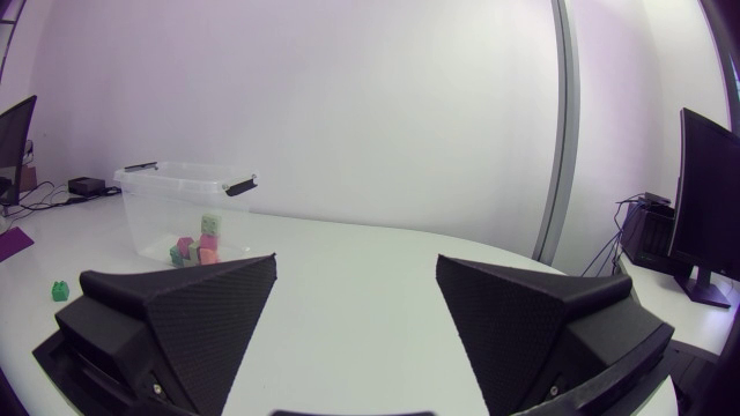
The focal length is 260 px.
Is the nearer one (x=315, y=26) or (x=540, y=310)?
(x=540, y=310)

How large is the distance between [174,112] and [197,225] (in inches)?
25.09

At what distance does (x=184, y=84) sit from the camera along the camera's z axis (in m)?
0.71

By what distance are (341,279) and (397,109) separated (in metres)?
0.52

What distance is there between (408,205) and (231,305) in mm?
775

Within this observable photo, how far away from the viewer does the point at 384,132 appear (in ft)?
2.51

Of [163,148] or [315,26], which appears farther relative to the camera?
[163,148]

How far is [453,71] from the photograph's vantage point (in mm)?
719

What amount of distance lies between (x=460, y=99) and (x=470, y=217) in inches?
15.26

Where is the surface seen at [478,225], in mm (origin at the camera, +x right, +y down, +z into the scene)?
(407, 107, 835)

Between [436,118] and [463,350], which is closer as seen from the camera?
[463,350]

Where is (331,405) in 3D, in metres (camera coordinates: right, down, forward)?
(-0.029, 0.215, 0.204)

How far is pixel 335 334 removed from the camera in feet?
1.05

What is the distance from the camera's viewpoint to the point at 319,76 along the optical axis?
723mm

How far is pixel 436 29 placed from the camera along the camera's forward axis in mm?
686

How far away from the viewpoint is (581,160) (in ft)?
2.54

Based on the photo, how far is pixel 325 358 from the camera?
0.897 feet
